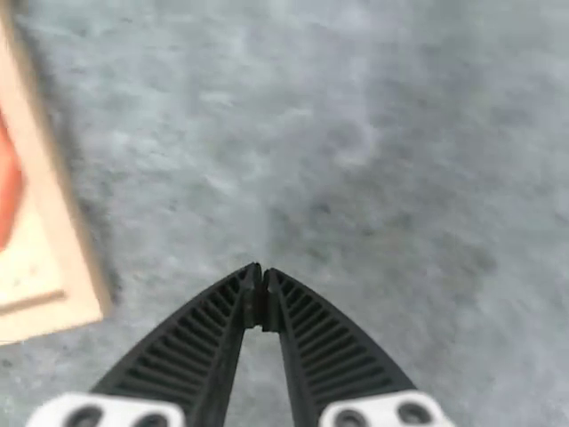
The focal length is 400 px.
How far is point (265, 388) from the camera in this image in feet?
0.51

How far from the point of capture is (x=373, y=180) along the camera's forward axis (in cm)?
14.8

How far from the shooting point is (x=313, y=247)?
149mm

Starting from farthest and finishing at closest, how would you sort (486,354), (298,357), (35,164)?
1. (486,354)
2. (35,164)
3. (298,357)

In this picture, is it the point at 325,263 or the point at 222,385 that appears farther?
the point at 325,263

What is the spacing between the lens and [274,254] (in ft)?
0.49

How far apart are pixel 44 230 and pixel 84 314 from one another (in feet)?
0.10

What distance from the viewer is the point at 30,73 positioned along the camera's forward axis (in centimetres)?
13.6

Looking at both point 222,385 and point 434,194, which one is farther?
point 434,194

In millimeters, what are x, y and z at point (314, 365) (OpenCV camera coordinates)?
(5, 33, 88)

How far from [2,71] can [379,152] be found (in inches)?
5.19

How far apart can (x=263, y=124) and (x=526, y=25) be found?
0.10 meters

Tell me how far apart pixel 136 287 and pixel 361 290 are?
8.3 centimetres

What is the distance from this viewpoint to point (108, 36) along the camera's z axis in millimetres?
137

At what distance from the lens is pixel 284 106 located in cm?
14.3

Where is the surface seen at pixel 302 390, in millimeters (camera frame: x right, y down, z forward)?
(2, 36, 82)

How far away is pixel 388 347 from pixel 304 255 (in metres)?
0.05

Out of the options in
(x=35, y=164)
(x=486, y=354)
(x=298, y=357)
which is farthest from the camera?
(x=486, y=354)

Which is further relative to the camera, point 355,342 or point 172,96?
point 172,96

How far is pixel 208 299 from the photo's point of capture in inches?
4.28

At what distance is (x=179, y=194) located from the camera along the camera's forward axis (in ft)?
0.47

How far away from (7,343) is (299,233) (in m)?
0.11

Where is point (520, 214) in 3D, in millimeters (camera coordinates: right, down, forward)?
(87, 0, 153)
